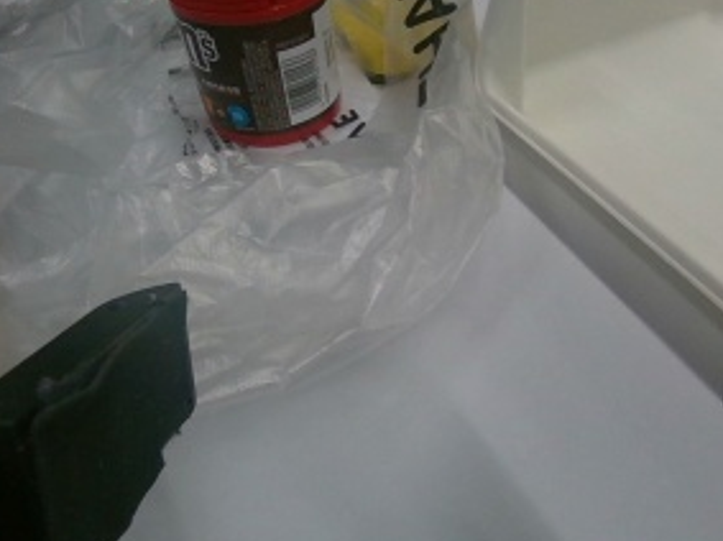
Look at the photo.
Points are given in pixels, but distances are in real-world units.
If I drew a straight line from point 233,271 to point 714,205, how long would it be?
18.6 centimetres

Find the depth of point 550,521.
14.3 centimetres

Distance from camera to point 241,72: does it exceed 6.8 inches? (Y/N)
Y

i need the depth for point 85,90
21.8 centimetres

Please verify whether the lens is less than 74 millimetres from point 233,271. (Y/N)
N

